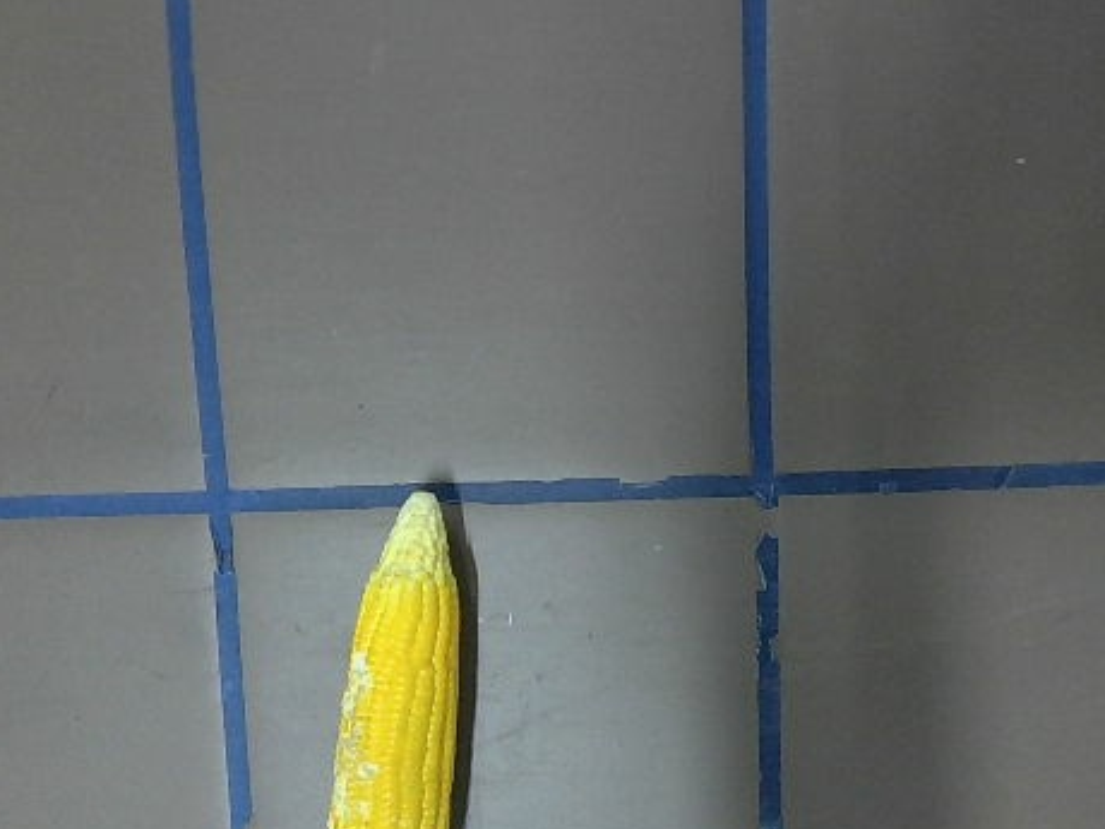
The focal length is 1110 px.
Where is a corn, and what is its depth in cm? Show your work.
Pixel: (390, 798)
Edges: (342, 706), (454, 715)
Apparent span = √((454 - 342)² + (715 - 706)²) = 112 px
Actual span ≈ 4.6 cm
Depth = focal length × actual span / apparent span = 1110 × 4.6 / 112 = 45.6 cm
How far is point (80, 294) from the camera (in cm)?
47.9
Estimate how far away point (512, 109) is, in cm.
46.3
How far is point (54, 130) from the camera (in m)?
0.470
